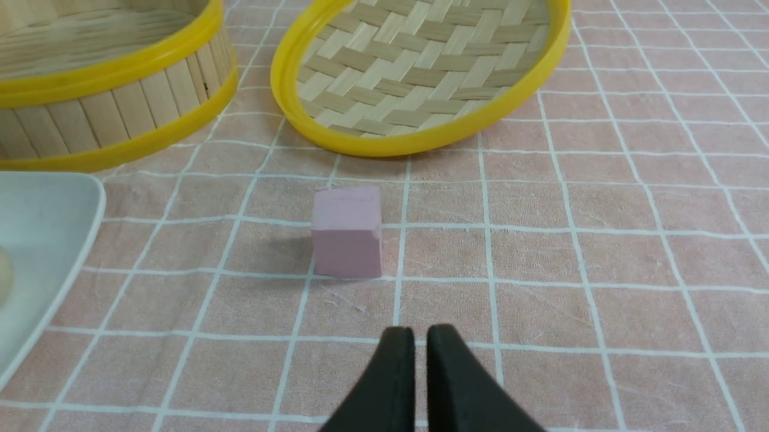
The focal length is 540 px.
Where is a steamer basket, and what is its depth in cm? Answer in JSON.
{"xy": [401, 72], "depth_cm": 42.4}
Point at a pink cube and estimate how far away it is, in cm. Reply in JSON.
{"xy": [345, 207], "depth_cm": 27.8}
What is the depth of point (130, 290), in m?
0.288
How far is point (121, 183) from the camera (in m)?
0.351
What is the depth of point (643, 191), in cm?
33.7
